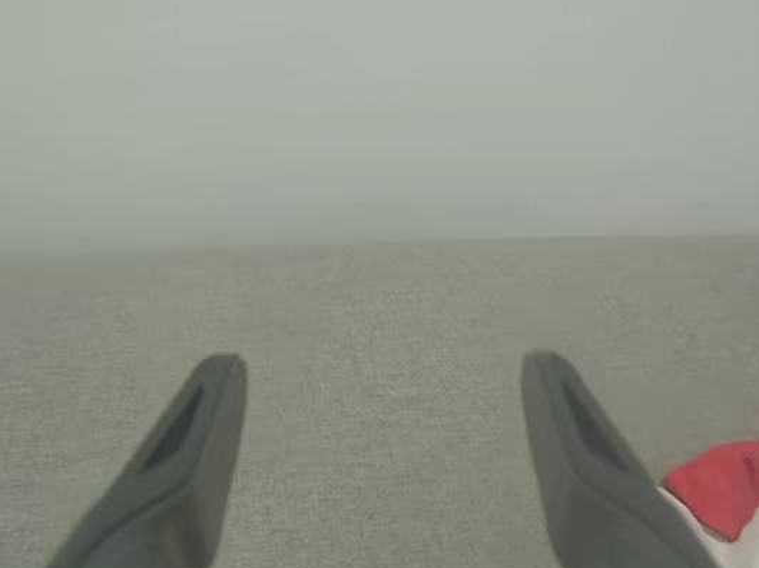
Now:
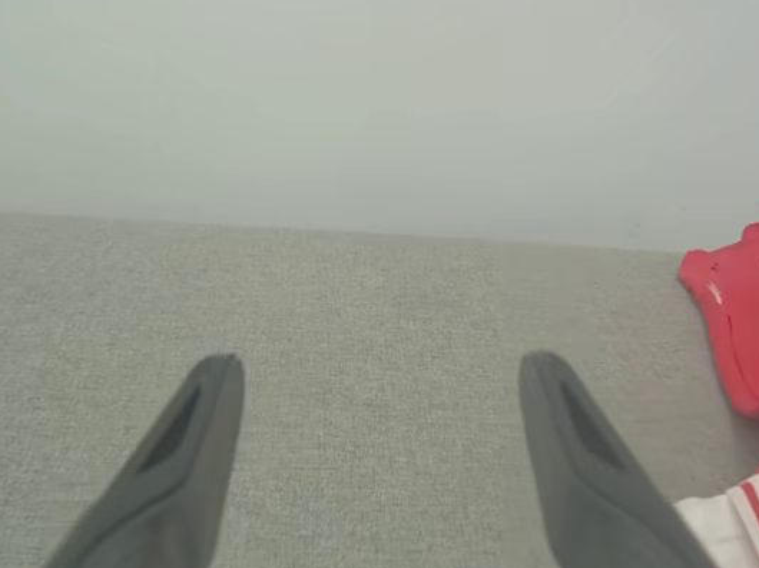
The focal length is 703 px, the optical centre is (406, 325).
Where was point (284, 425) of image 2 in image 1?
hidden
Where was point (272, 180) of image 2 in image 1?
[134, 194]
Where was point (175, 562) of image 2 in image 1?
on the gripper
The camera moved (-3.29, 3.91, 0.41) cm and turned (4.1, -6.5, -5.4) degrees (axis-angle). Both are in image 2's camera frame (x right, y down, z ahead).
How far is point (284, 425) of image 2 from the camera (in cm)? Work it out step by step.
Same point in image 1: hidden, so can't triangulate
Estimated depth ≈ 27.8 cm
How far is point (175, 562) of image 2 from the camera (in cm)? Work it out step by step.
Same point in image 1: it moves with the camera, so can't triangulate
Estimated depth ≈ 7.5 cm
